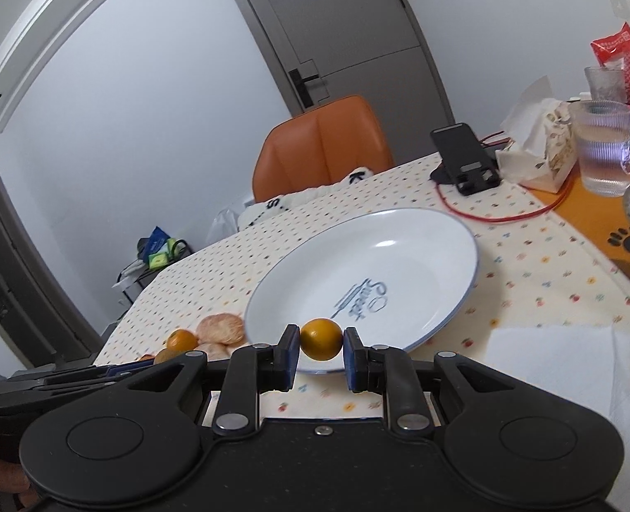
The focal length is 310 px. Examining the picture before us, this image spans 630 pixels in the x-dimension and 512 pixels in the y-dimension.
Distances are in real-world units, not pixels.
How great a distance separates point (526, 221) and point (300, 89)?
1597mm

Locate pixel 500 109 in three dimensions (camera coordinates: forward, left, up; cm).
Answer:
(101.6, -77.0, 61.9)

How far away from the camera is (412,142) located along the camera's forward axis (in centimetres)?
168.1

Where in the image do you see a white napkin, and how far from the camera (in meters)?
(563,354), 0.126 meters

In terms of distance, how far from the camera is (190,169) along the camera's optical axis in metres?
1.777

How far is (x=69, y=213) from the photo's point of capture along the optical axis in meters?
1.887

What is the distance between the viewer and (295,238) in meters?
0.474

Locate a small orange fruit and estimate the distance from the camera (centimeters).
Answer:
(321, 340), 13.6 centimeters

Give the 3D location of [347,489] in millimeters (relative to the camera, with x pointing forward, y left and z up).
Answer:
(39, -5, -38)

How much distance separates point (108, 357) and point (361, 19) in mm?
1843

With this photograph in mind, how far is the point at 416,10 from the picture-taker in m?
1.230

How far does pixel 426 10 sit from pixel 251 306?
1668 millimetres

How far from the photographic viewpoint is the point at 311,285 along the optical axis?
1.050ft

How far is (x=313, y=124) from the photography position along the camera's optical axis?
88.1cm

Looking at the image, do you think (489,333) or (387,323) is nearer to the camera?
(489,333)

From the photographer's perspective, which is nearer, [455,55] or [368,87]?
[455,55]

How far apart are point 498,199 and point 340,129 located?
0.594 meters

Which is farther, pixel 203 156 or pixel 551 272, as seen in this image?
pixel 203 156

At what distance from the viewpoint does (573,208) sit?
0.792 ft
